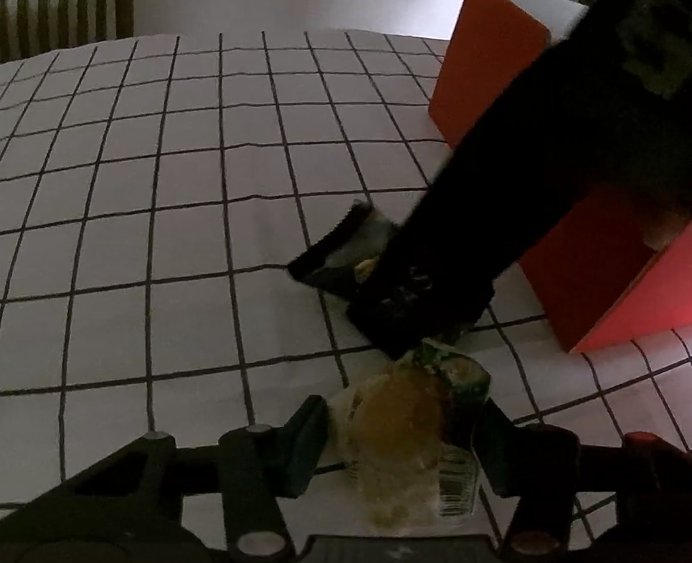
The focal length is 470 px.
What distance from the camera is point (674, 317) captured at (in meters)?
0.201

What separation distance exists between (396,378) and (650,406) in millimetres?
148

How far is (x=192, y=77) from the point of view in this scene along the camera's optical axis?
0.308 metres

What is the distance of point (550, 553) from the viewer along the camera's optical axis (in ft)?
0.175

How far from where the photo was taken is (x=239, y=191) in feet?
0.782

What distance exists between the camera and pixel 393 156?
0.276 meters

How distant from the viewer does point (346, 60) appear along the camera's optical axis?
1.159ft

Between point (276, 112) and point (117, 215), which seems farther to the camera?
point (276, 112)

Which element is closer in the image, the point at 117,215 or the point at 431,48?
the point at 117,215

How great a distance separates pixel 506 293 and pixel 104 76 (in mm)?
325

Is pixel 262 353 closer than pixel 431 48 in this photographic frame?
Yes

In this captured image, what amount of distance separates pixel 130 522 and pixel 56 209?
0.690 ft

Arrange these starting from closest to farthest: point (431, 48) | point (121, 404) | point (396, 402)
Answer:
point (396, 402) → point (121, 404) → point (431, 48)

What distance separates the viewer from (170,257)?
20.5 centimetres

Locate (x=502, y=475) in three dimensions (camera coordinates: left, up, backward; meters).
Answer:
(-0.036, -0.046, -0.099)

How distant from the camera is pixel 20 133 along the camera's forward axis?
251 mm

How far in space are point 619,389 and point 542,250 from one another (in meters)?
0.079

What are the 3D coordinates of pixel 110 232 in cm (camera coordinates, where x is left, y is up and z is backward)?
(11.7, 2.4, -20.9)

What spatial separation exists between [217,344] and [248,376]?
0.019 meters

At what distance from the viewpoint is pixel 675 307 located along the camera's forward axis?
19.0cm

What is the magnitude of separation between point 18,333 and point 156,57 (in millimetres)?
255

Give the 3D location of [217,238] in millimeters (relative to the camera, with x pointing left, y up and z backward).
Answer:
(62, 21, -216)

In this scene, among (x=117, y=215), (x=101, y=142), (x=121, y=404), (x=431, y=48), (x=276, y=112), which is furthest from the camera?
(x=431, y=48)
